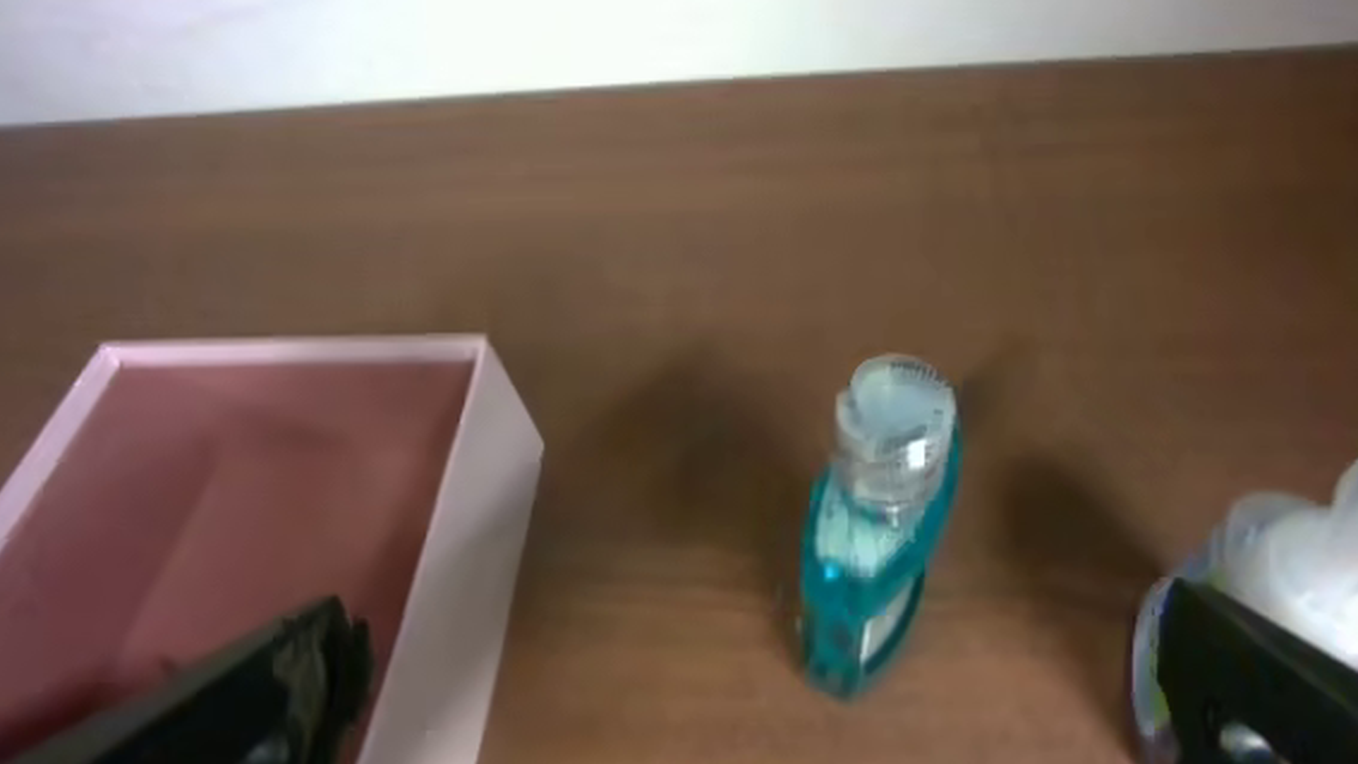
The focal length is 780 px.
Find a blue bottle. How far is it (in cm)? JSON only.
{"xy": [877, 523], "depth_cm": 22.7}
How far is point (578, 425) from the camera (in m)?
0.42
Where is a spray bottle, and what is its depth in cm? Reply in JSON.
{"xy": [1354, 561], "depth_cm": 20.1}
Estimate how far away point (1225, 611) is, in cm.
8.1
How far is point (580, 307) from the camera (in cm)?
47.6
